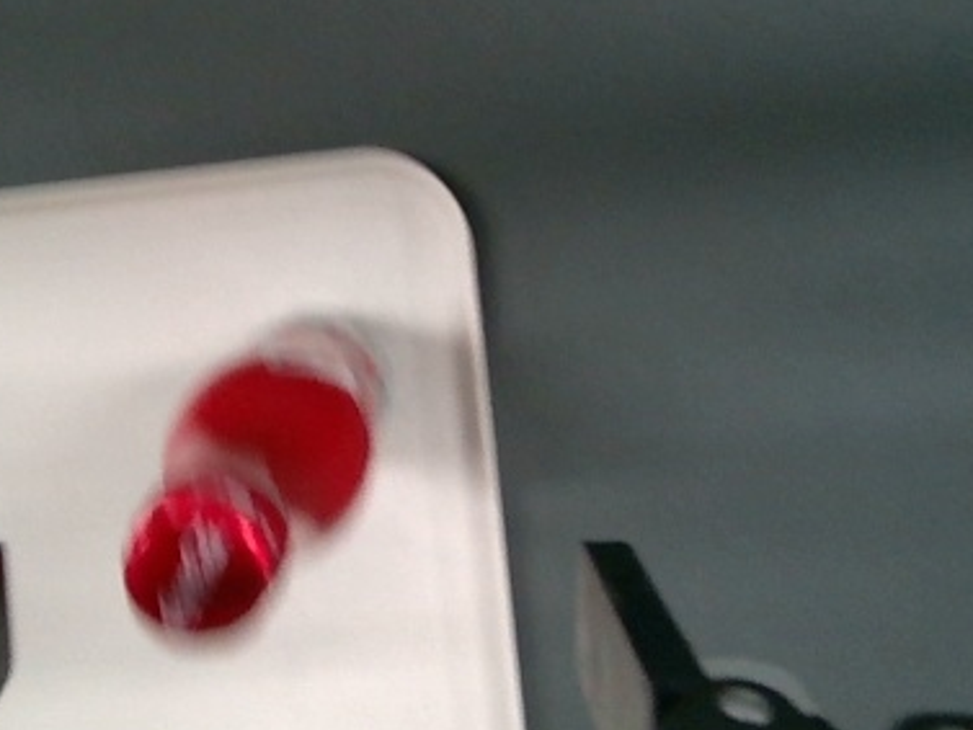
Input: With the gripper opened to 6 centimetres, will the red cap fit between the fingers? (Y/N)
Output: Y
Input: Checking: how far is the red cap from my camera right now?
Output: About 17.5 centimetres
